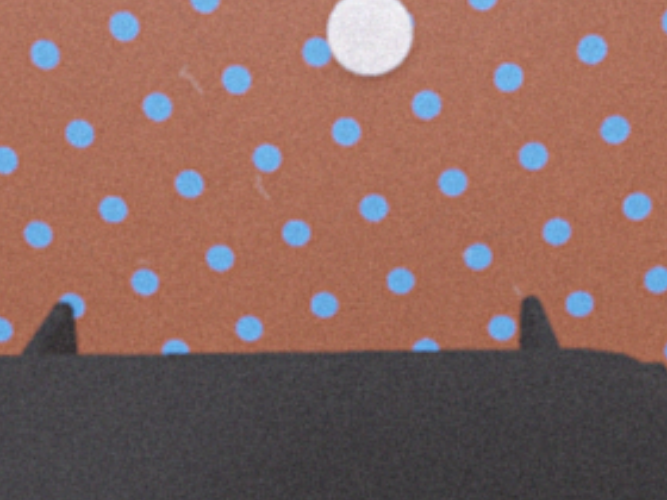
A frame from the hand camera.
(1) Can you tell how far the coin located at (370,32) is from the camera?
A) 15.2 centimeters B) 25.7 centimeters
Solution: B
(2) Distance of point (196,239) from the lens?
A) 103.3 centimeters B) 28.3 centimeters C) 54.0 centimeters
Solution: B
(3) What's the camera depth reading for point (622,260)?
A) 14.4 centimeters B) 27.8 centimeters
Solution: B
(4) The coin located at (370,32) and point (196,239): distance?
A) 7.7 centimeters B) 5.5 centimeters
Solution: A
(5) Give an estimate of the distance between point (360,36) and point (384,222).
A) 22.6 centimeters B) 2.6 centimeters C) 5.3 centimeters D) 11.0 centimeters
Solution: C
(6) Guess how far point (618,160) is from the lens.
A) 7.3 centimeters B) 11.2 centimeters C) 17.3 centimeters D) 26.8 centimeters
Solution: D
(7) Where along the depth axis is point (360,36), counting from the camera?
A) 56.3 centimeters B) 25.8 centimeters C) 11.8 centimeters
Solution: B
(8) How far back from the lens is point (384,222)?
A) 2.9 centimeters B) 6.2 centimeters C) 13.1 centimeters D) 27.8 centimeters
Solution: D
